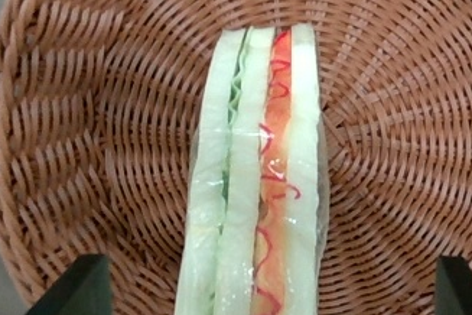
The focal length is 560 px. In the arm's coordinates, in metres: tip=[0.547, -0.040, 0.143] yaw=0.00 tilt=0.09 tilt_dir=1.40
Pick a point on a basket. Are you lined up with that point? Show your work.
Basket: at (459, 20)
Where the gripper would land: (283, 217)
Gap right in the image ~ 0.087 m
Gap up in the image ~ 0.074 m
Image right, in the arm's axes = (cos(yaw), sin(yaw)) = (cos(0.00), sin(0.00)) = (1.000, 0.000)
Image up, in the arm's axes = (-sin(yaw), cos(yaw)) = (0.000, 1.000)
Move = gap right * image right + gap up * image up = 0.087 * (1.000, 0.000) + 0.074 * (0.000, 1.000) = (0.087, 0.074) m
Target = tip + move = (0.547, -0.040) + (0.087, 0.074) = (0.634, 0.034) m
Distance to move = sqrt(0.087**2 + 0.074**2) = 0.114 m
Lined up (within 0.02 m)? 0.114 >= 0.02, so no
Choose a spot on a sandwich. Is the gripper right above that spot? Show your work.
Sandwich: at (254, 216)
Where the gripper would land: (283, 217)
Gap right in the image ~ -0.010 m
Gap up in the image ~ 0.000 m
Image right, in the arm's axes = (cos(yaw), sin(yaw)) = (cos(0.00), sin(0.00)) = (1.000, 0.000)
Image up, in the arm's axes = (-sin(yaw), cos(yaw)) = (0.000, 1.000)
Move = gap right * image right + gap up * image up = -0.010 * (1.000, 0.000) + 0.000 * (0.000, 1.000) = (-0.010, 0.000) m
Target = tip + move = (0.547, -0.040) + (-0.010, 0.000) = (0.537, -0.040) m
Distance to move = sqrt((-0.010)**2 + 0.000**2) = 0.010 m
Lined up (within 0.02 m)? 0.010 < 0.02, so yes
